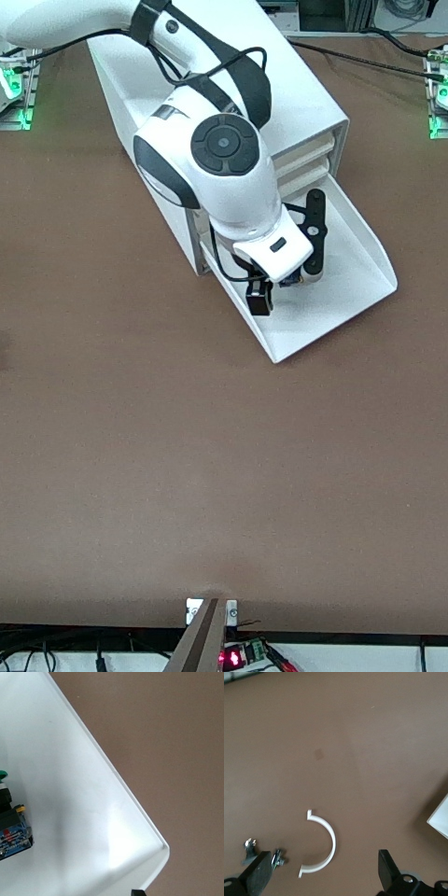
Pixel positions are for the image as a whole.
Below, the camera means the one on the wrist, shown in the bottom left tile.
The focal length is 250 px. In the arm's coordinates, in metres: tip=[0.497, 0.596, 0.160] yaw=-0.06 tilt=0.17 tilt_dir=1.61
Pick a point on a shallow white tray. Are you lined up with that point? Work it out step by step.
Shallow white tray: pixel (81, 798)
Going straight down, the gripper lands at: (67, 867)
Error right in the image ~ 0.016 m
Error up in the image ~ 0.072 m
Image right, in the arm's axes = (cos(yaw), sin(yaw)) = (cos(-0.06), sin(-0.06)) = (0.998, -0.060)
Image up, in the arm's axes = (-sin(yaw), cos(yaw)) = (0.060, 0.998)
Move = error right * image right + error up * image up = 0.016 * (0.998, -0.060) + 0.072 * (0.060, 0.998) = (0.020, 0.071) m
New position = tip + move = (0.497, 0.596) + (0.020, 0.071) = (0.517, 0.667) m
Length of the move = sqrt(0.020**2 + 0.071**2) = 0.074 m
Lined up (within 0.02 m)? 0.074 >= 0.02, so no
